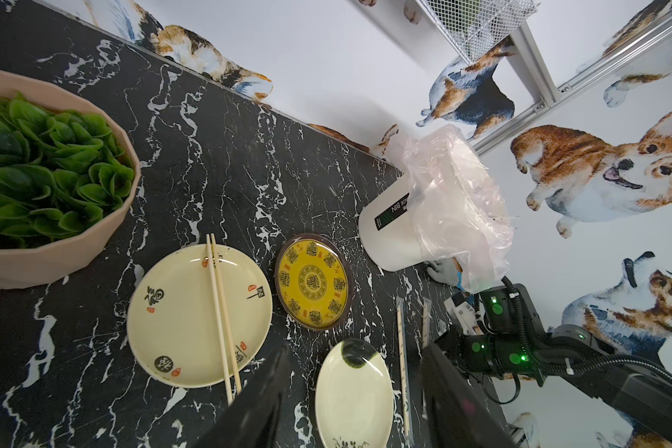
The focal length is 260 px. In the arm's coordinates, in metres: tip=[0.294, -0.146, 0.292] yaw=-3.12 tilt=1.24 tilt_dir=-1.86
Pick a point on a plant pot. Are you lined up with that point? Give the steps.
Plant pot: at (54, 260)
Going straight down, the gripper lands at: (175, 399)
Error right in the image ≈ -0.126 m
Error up in the image ≈ 0.076 m
Image right, in the arm's axes = (cos(yaw), sin(yaw)) = (cos(-3.12), sin(-3.12)) = (-1.000, -0.022)
Image up, in the arm's axes = (-sin(yaw), cos(yaw)) = (0.022, -1.000)
Move = error right · image right + error up · image up = -0.126 · (-1.000, -0.022) + 0.076 · (0.022, -1.000) = (0.128, -0.073) m
Target = tip + move = (0.294, -0.146) + (0.128, -0.073) = (0.422, -0.219) m
Distance to move = √(0.128² + (-0.073)²) = 0.147 m
Lined up (within 0.02 m)? 0.147 ≥ 0.02, so no
